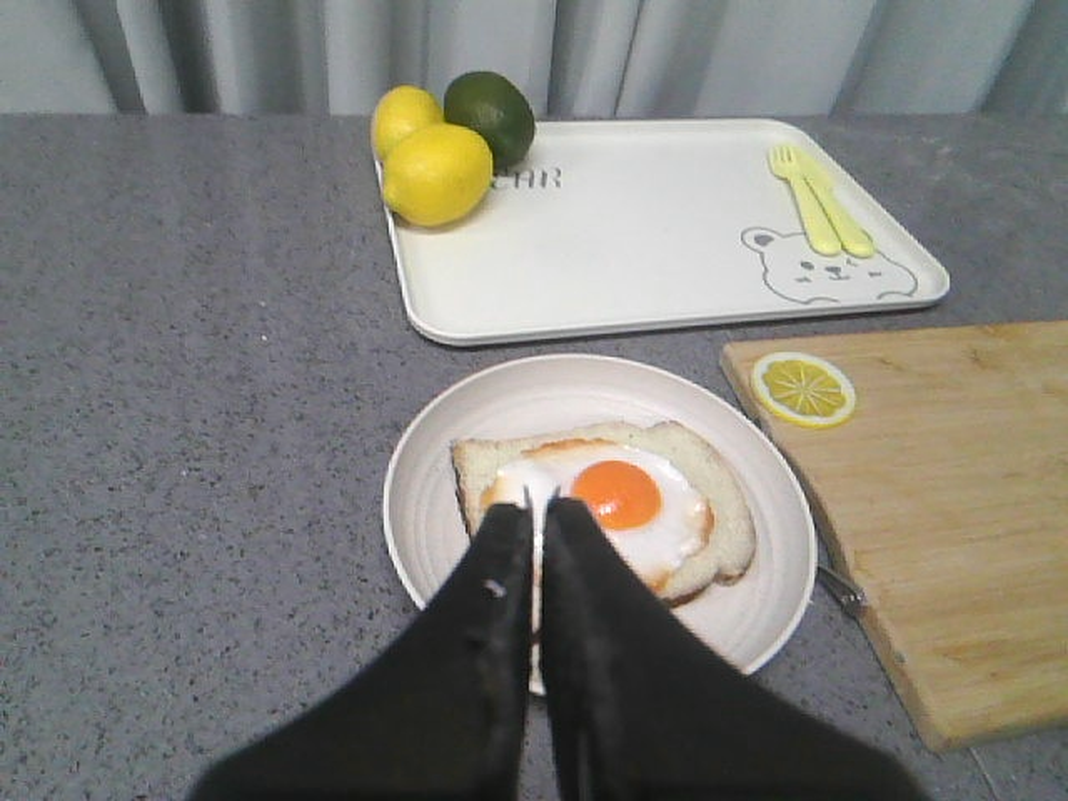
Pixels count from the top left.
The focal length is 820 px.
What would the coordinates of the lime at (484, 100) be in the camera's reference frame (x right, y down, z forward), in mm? (-37, -190, 595)
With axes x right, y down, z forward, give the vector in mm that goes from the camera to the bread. (84, 90, 371)
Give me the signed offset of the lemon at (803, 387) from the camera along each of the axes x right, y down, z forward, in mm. (153, 14, 469)
